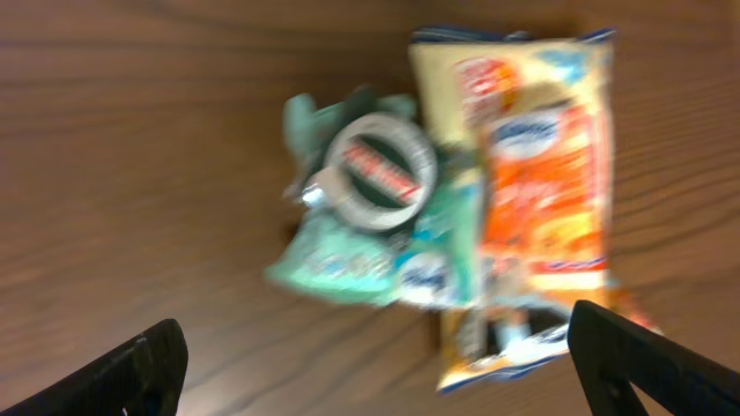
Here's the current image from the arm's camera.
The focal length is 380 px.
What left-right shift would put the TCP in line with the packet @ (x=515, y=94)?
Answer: Something like 8.5 cm to the right.
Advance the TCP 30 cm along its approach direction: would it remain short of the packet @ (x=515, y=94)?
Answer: No
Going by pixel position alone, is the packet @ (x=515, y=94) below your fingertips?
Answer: No.
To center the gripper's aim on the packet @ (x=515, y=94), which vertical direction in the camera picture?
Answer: Direction: up.
